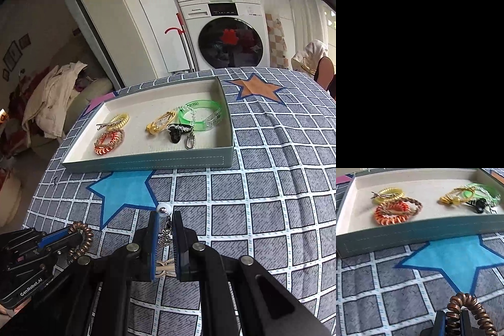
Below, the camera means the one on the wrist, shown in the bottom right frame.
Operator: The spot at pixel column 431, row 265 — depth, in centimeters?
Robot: 17.7 centimeters
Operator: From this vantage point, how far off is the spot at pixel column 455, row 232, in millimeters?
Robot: 201 millimeters
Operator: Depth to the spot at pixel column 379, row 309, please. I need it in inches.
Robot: 5.6 inches
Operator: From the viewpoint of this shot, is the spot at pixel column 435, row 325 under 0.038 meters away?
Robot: no
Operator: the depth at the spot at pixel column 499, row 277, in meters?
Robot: 0.164 meters
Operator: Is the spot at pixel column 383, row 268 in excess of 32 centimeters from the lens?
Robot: no
